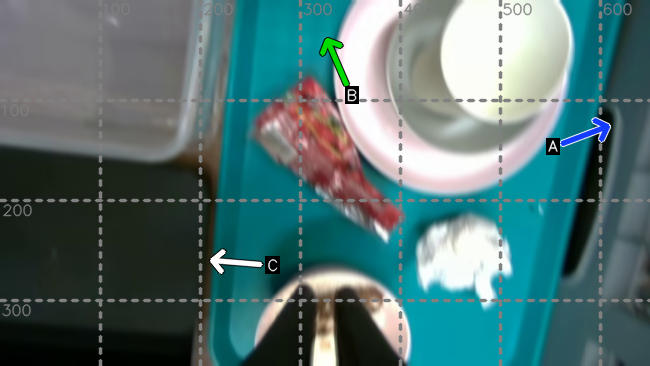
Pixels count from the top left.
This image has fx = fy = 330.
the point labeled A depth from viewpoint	26.7 centimetres
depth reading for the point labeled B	26.5 centimetres
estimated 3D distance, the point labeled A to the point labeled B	23.9 centimetres
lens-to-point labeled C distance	28.5 centimetres
